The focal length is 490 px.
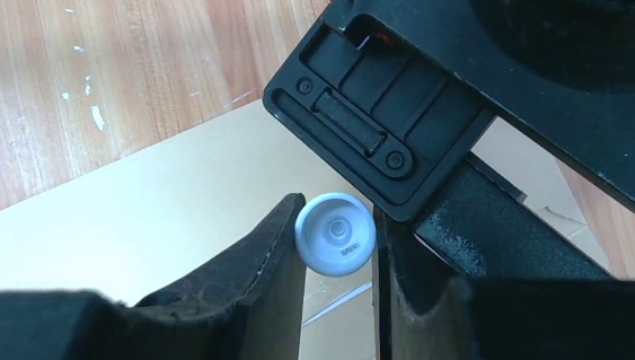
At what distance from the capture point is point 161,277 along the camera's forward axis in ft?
0.591

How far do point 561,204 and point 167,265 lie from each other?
6.50 inches

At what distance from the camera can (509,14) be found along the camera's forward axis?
0.224ft

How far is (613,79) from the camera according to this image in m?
0.073

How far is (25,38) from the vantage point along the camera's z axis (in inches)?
7.07

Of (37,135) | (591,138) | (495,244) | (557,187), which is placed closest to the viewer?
(591,138)

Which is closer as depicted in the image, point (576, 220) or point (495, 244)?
point (495, 244)

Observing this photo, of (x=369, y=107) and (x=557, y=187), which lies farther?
(x=557, y=187)

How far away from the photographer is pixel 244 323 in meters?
0.073

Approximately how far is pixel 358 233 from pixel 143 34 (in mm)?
118

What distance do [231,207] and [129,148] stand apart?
43 millimetres

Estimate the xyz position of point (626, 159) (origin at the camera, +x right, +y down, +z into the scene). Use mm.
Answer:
(55, -3, 81)

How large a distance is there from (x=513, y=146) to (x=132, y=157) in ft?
0.509

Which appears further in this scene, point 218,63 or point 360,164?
point 218,63

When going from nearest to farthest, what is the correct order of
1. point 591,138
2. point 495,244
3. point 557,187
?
point 591,138, point 495,244, point 557,187

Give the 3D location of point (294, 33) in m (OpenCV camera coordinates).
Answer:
(-0.009, -0.060, 0.195)

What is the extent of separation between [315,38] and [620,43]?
0.076 metres

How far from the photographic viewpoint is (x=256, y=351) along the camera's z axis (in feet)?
0.265

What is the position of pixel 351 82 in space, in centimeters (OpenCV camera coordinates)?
(0.8, -2.4, 11.7)

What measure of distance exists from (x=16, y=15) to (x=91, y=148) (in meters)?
0.055

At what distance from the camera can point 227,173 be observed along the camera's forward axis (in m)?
0.187

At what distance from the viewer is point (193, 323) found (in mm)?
53

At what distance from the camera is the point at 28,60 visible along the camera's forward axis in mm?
179
